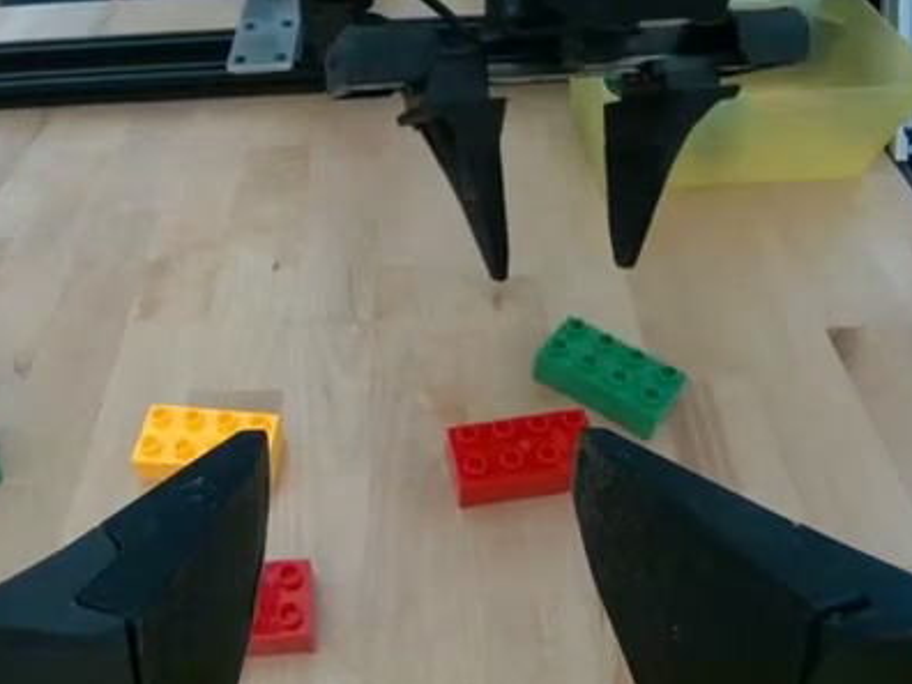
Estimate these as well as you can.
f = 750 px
From the camera's view, would pushing the yellow block near 185,431 on its right side make it slide toward the green block near 593,369?
A) no
B) yes
A)
Shifting the red block near 512,454 which way, right or left in the camera view, would widen the horizontal gap between it and the yellow block near 185,431?
A) right
B) left
A)
Scanning sideways across the image, starting from which edge, left or right, would the green block near 593,369 turn up later?
A) left
B) right
A)
